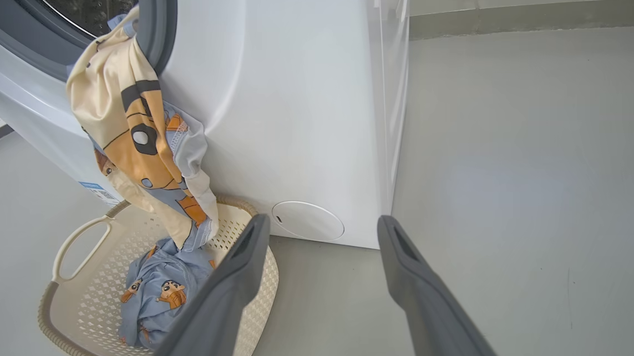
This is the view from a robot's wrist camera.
Not the pixel distance, the real one: how far is the grey door seal seen at column 154, row 29 from the round cover seen at column 308, row 220 in cm? Tell me briefly.
Roughly 27.9 cm.
What's the z-distance of pixel column 198, row 61 from the camera in cm? Tell me briefly.
Approximately 24.4 cm.
depth from camera for the round cover seen at column 308, row 220
Give it in cm. Tell me briefly.
Somewhere near 38.6 cm.
Tell me the distance from the camera to pixel column 358, row 30. Give it in cm. Tell me briefly.
The camera is 17.1 cm from pixel column 358, row 30.
What's the depth to the grey door seal seen at column 154, row 29 in cm? Tell me briefly.
22.7 cm from the camera.
How much more remote from the camera is pixel column 250, row 201 than pixel column 320, row 148 in cm? Tell me briefly.
Approximately 12.2 cm.
Which is the more distant of pixel column 345, row 10 and pixel column 462, row 137? Tell me briefly.
Pixel column 462, row 137 lies farther out.
